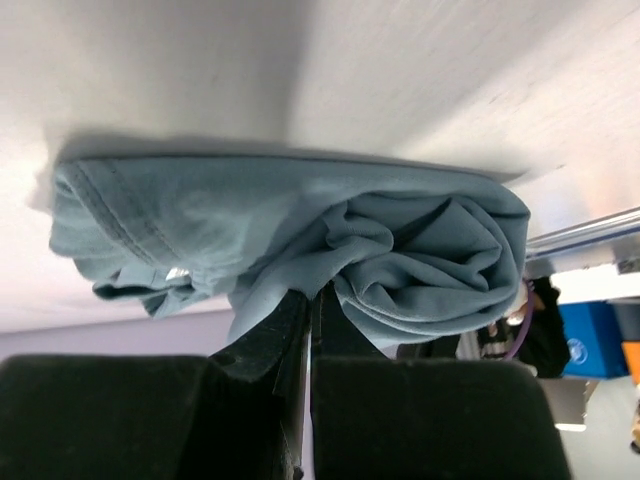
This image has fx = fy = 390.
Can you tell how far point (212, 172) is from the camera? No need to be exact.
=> 10 centimetres.
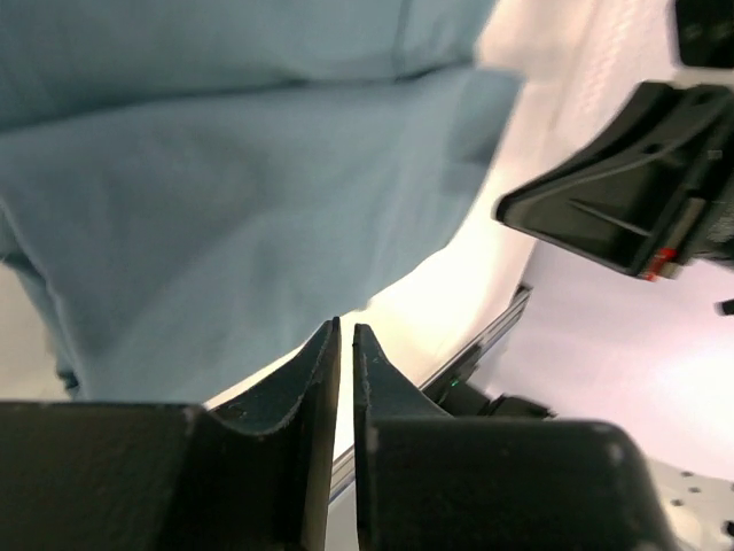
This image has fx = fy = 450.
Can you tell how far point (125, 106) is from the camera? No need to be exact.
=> 14 centimetres.
